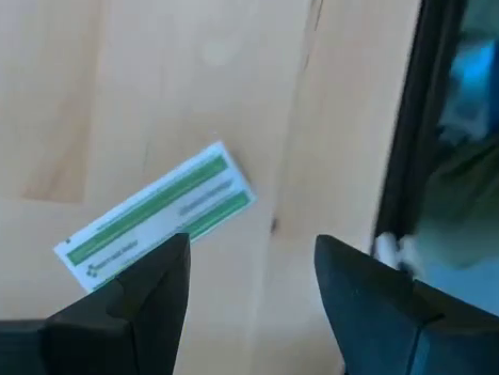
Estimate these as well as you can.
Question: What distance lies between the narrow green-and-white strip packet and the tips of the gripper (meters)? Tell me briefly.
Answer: The distance separating the narrow green-and-white strip packet from the fingertips is 0.065 m.

